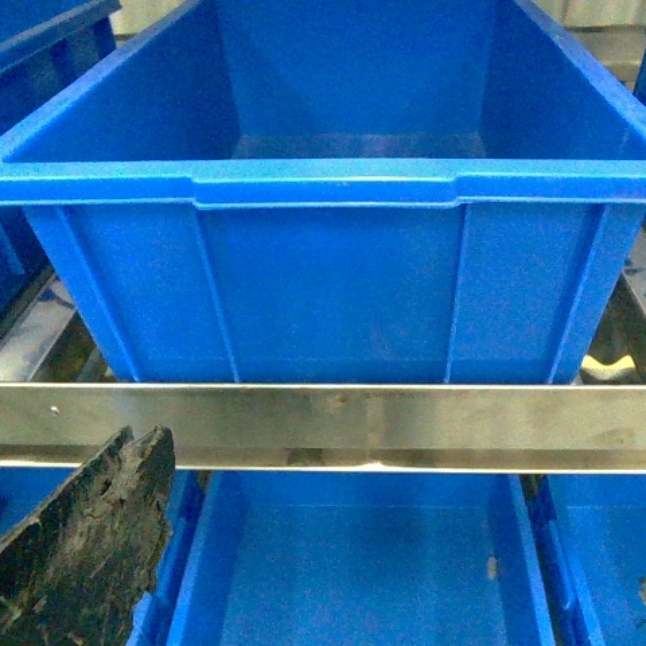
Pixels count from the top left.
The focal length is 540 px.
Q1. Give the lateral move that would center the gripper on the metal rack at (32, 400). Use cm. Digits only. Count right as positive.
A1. -21.5

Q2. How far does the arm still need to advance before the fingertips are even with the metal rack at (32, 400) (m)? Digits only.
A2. 0.185

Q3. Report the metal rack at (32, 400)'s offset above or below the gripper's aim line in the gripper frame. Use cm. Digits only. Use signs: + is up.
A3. -13.2

